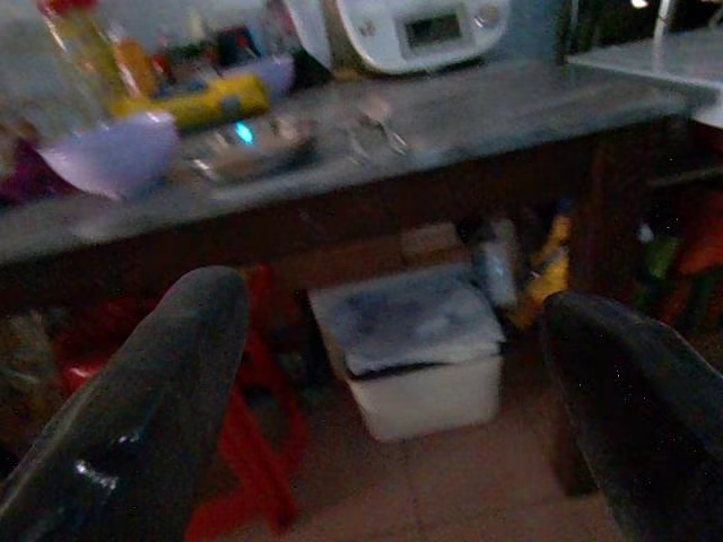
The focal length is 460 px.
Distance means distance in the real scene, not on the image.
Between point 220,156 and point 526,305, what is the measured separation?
2.370 ft

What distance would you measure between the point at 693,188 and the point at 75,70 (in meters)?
1.255

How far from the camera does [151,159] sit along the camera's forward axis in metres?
0.482

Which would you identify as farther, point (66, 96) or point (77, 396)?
point (66, 96)

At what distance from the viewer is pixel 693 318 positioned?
1010 millimetres

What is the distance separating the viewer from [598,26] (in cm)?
87.1

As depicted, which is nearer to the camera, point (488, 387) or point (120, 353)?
point (120, 353)

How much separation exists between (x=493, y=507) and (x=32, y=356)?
0.969 metres

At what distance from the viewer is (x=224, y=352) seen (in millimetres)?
85

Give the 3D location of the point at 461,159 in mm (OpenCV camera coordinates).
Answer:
(93, -107, 443)

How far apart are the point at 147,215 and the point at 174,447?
16.88 inches

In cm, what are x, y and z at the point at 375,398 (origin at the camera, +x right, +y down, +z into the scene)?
(2.2, 26.0, 93.4)

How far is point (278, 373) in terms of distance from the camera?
1023 mm

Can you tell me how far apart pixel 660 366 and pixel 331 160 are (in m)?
0.426

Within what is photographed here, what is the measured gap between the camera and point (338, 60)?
38.14 inches

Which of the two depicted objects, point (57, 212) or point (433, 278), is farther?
point (433, 278)

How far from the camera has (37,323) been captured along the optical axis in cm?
102.4

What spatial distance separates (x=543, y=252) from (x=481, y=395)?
0.323 metres

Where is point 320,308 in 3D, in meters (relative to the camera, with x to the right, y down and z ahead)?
(-0.101, 0.087, 1.045)

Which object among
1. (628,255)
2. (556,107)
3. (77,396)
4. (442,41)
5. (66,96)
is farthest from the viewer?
(66,96)

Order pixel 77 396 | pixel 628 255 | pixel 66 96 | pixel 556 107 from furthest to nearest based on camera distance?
pixel 66 96, pixel 628 255, pixel 556 107, pixel 77 396

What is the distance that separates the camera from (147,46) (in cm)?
88.8

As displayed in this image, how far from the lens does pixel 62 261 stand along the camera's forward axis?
475 mm
